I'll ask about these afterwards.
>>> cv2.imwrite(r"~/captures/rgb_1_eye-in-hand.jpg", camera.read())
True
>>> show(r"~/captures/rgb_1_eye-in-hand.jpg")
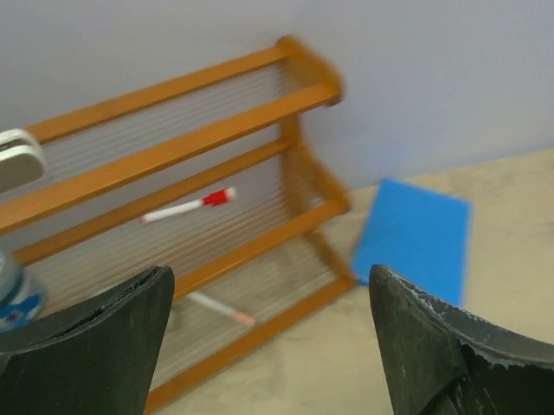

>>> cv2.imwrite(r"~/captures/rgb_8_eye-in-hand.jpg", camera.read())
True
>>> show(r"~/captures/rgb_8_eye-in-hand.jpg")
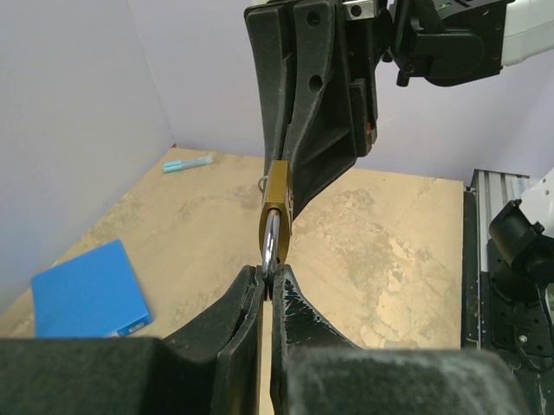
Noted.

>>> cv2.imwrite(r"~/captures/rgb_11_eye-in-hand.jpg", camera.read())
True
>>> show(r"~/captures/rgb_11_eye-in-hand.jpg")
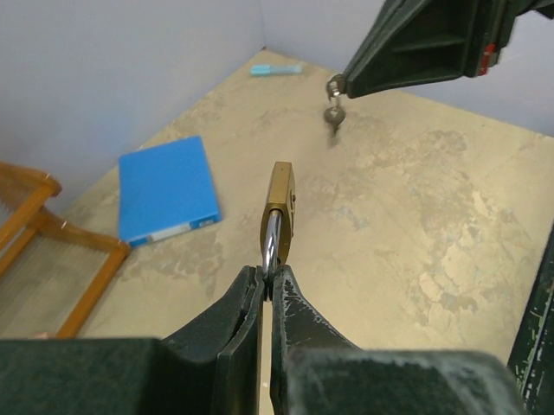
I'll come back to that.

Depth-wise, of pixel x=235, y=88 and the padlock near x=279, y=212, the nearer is the padlock near x=279, y=212.
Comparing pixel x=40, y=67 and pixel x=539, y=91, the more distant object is pixel x=539, y=91.
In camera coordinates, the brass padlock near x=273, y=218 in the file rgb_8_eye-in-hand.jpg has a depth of 13.7 cm.
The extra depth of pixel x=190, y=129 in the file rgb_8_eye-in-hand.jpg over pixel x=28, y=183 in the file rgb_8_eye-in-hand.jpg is 30.8 cm.
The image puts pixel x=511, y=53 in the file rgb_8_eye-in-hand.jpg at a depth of 27.7 cm.
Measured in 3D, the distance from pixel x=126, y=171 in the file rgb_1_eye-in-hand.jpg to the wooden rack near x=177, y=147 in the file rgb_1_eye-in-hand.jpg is 4.4 cm.
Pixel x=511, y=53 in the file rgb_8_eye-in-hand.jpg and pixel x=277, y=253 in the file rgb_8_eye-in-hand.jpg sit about 26.1 cm from each other.
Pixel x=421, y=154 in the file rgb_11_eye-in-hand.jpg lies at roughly 65.9 cm from the camera.
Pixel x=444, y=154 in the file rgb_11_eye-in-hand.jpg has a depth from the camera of 65.3 cm.
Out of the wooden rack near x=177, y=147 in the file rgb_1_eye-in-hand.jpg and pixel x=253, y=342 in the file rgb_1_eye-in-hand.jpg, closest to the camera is the wooden rack near x=177, y=147 in the file rgb_1_eye-in-hand.jpg.
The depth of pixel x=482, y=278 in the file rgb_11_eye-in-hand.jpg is 50.2 cm.
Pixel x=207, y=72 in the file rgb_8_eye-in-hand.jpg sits 83.1 cm from the camera.
